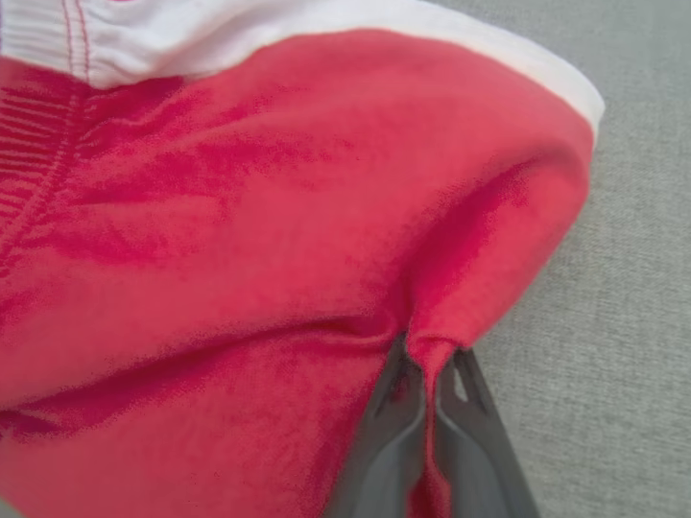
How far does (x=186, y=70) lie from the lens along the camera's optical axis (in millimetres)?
168

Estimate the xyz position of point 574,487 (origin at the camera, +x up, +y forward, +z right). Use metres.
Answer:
(-0.056, 0.105, 0.056)

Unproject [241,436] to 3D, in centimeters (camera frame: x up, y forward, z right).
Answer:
(-4.6, 12.3, -2.7)

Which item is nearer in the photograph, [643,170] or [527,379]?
[527,379]

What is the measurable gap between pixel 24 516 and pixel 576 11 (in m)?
0.257

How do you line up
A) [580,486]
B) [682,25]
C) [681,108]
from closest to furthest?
[580,486] < [681,108] < [682,25]

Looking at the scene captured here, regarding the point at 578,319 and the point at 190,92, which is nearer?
the point at 578,319

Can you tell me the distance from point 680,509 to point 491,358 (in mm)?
59

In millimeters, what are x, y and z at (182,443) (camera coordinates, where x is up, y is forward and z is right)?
(-49, 129, -43)

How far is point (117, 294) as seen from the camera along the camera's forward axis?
5.37 inches

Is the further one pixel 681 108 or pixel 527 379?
pixel 681 108

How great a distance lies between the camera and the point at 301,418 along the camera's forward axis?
0.119m

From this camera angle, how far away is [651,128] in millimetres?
155

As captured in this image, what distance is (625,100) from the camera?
0.163 meters

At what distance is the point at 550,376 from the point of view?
4.66 inches

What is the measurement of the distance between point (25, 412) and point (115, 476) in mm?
34

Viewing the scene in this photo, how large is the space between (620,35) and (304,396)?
0.185 metres

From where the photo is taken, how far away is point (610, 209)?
0.140 meters

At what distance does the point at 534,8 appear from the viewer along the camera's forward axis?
196mm

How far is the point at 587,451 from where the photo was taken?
10.8cm

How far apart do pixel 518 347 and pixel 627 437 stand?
0.036 m

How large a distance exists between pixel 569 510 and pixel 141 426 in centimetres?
11.4

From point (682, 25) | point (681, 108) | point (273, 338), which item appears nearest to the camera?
point (273, 338)
